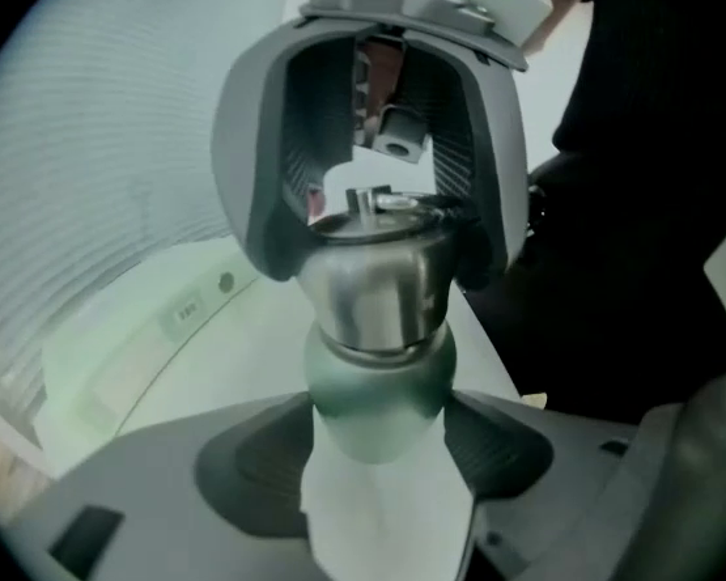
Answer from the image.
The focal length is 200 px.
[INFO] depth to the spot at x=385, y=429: 6.0 cm.
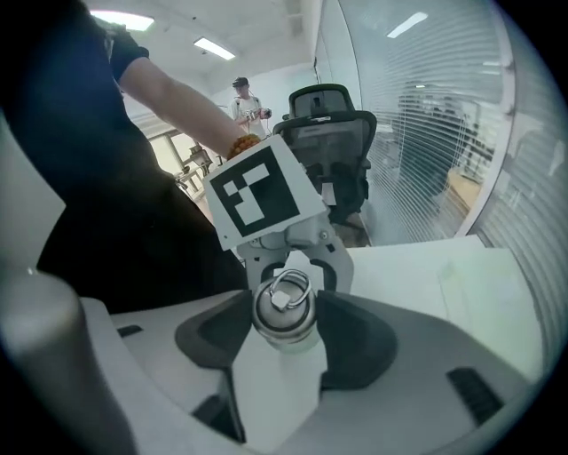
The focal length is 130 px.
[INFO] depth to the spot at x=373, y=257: 24.2 cm.
